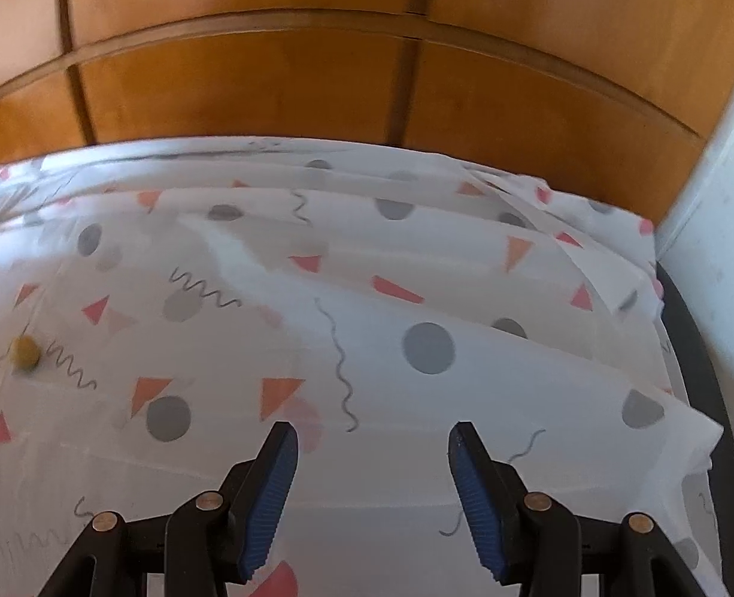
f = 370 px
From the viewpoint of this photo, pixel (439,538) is 15.8 centimeters away.
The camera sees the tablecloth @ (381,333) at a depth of 21.5 centimeters.
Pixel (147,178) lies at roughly 31.5 centimeters from the camera.
